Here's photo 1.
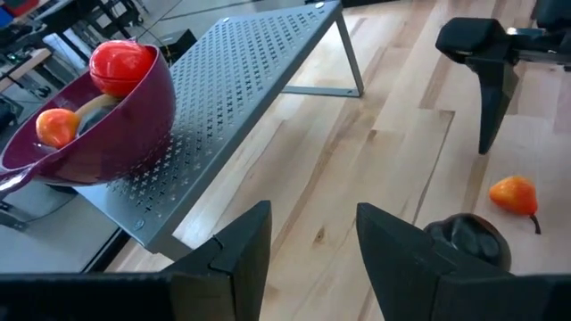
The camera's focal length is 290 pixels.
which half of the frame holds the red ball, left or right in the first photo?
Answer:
left
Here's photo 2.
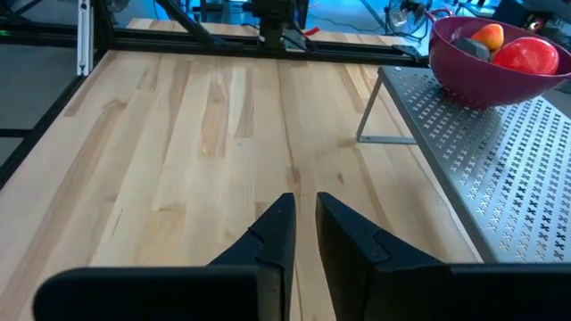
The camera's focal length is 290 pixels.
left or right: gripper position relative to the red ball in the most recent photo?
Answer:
left
